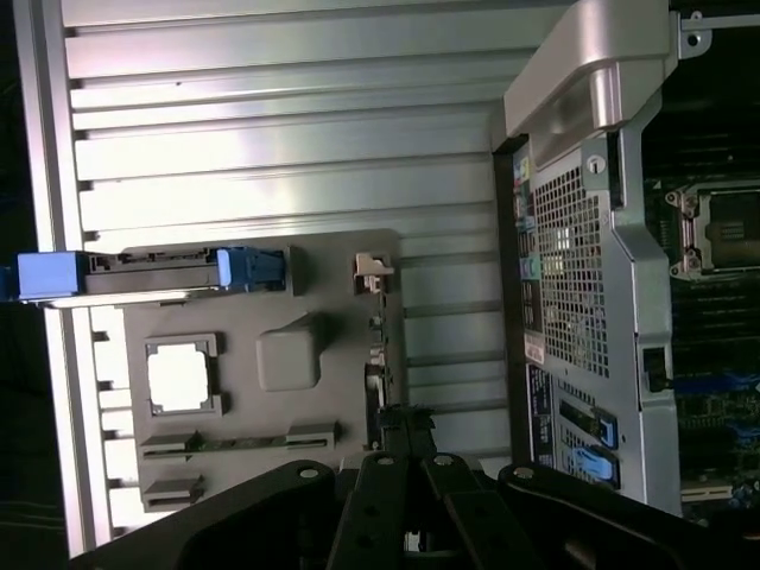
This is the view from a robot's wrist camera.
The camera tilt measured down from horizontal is 89 deg.
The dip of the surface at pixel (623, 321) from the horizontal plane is 88 deg.
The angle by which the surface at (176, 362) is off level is 4 deg.
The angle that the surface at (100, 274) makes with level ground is 1 deg.
